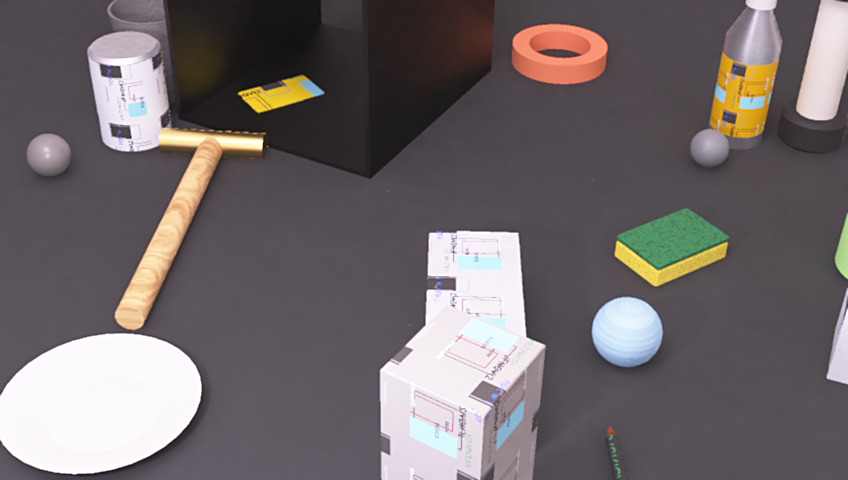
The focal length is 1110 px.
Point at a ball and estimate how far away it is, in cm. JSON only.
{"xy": [709, 148], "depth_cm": 115.5}
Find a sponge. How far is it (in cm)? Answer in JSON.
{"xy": [671, 246], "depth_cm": 101.9}
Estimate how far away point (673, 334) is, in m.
0.956
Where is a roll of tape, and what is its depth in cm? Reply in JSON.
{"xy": [559, 66], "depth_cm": 131.9}
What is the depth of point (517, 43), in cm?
136.5
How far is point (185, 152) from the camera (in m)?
1.177
